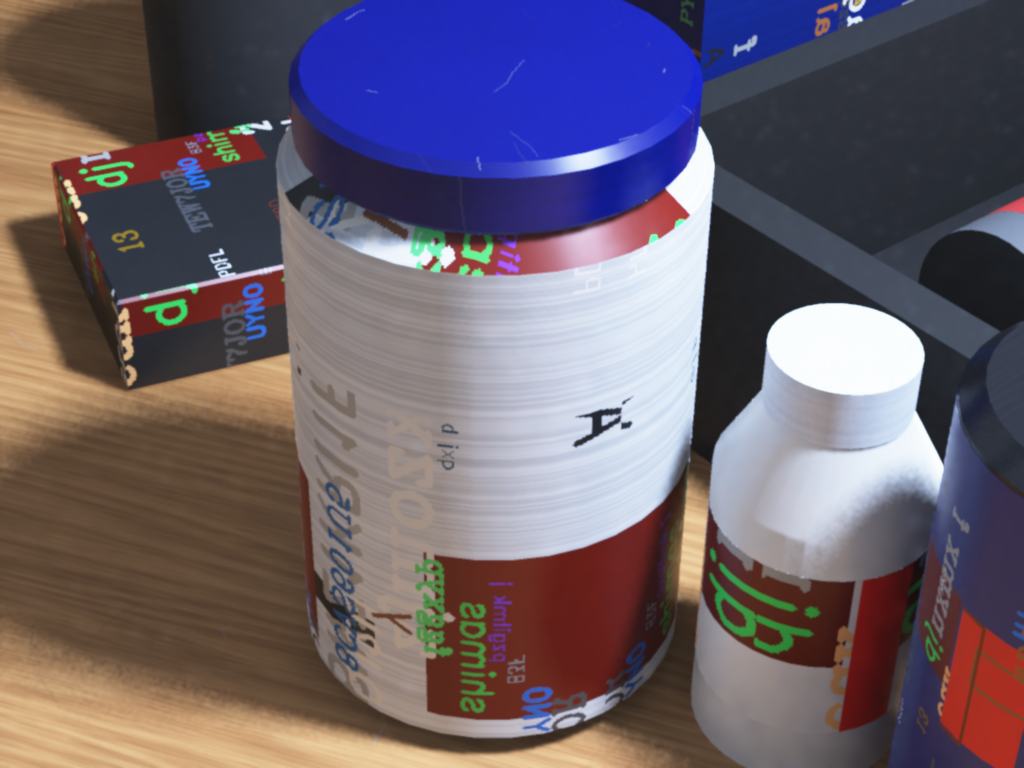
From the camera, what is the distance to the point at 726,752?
0.419 m

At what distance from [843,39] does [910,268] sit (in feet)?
0.253

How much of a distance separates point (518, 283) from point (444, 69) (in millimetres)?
47

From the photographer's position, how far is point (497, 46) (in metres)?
0.372

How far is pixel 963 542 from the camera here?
1.074 feet

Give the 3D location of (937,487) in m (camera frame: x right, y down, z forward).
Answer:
(0.084, 0.021, 0.384)

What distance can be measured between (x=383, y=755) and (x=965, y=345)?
15.3 cm

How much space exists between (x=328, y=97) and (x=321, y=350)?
5.0cm

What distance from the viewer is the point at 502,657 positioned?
0.401 m

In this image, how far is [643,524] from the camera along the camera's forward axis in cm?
39.7

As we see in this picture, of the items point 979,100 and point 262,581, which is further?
point 979,100

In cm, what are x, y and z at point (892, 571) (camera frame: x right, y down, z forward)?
(7.5, 3.7, 38.2)

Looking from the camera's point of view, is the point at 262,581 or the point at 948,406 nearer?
the point at 948,406

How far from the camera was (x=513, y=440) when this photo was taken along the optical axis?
367 millimetres

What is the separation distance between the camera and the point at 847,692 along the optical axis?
39.9 cm

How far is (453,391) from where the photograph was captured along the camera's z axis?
1.183 feet

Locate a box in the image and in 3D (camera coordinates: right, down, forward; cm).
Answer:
(180,250), at (-9.0, -3.6, 52.5)

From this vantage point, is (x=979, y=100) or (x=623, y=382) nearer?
(x=623, y=382)
